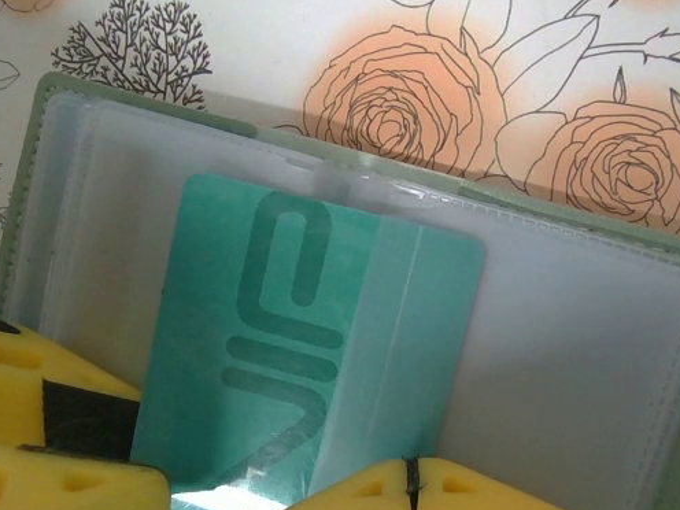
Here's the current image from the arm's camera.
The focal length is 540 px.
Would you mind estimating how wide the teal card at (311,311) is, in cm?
5.3cm
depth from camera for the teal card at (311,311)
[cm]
9.2cm
